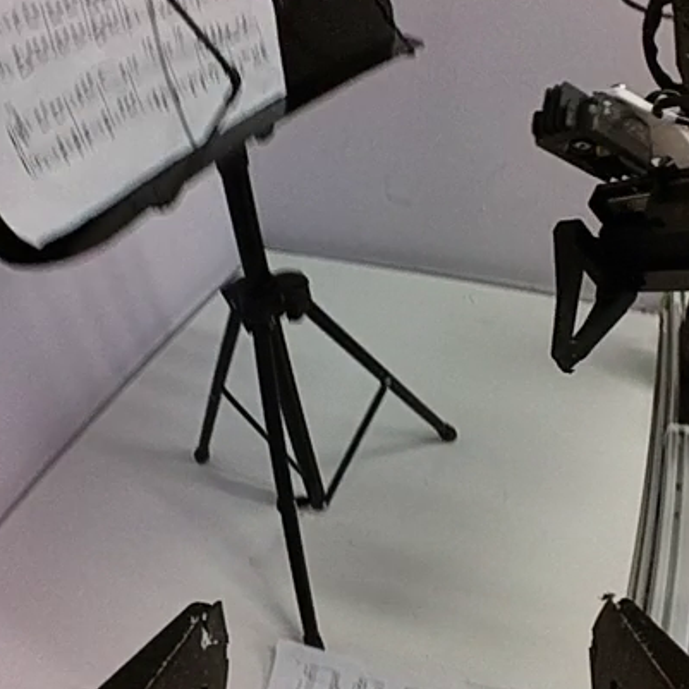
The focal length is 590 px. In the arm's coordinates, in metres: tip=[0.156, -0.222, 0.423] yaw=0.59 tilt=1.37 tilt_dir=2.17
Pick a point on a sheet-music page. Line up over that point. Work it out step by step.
Sheet-music page: pixel (81, 91)
Going straight down, the gripper lands: below the picture
Error right in the picture ≈ -0.127 m
Error up in the picture ≈ 0.172 m
Picture right, in the arm's axes = (cos(yaw), sin(yaw)) = (cos(0.59), sin(0.59)) = (0.831, 0.556)
Picture up, in the arm's axes = (-sin(yaw), cos(yaw)) = (-0.556, 0.831)
Move = error right · picture right + error up · picture up = -0.127 · (0.831, 0.556) + 0.172 · (-0.556, 0.831) = (-0.201, 0.072) m
Target = tip + move = (0.156, -0.222) + (-0.201, 0.072) = (-0.045, -0.150) m
Distance to move = √((-0.201)² + 0.072²) = 0.214 m
Lined up already (within 0.02 m)? 0.214 ≥ 0.02, so no
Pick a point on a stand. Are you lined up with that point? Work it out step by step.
Stand: pixel (262, 298)
Going straight down, the gripper lands: below the picture
Error right in the picture ≈ -0.113 m
Error up in the picture ≈ 0.296 m
Picture right, in the arm's axes = (cos(yaw), sin(yaw)) = (cos(0.59), sin(0.59)) = (0.831, 0.556)
Picture up, in the arm's axes = (-sin(yaw), cos(yaw)) = (-0.556, 0.831)
Move = error right · picture right + error up · picture up = -0.113 · (0.831, 0.556) + 0.296 · (-0.556, 0.831) = (-0.258, 0.183) m
Target = tip + move = (0.156, -0.222) + (-0.258, 0.183) = (-0.102, -0.039) m
Distance to move = √((-0.258)² + 0.183²) = 0.316 m
Lined up (within 0.02 m)? 0.316 ≥ 0.02, so no
